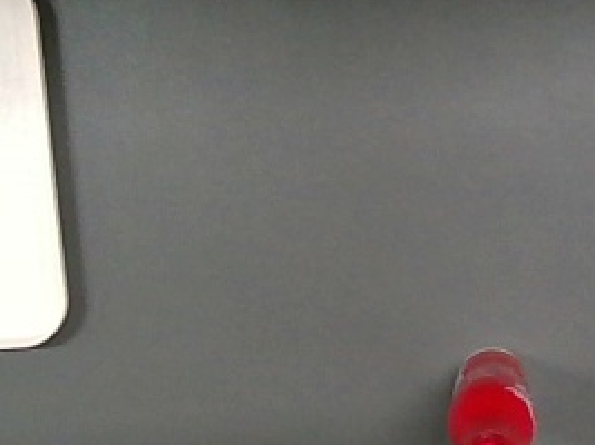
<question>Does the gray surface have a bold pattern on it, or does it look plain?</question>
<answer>It looks plain, with no bold pattern.</answer>
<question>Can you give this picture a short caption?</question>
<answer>Red and white objects on a gray surface</answer>
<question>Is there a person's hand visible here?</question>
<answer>No, no hand is visible.</answer>
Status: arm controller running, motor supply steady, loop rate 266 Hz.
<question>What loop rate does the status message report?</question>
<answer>266 Hz</answer>
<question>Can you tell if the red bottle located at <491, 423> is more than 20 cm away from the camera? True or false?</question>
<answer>true</answer>
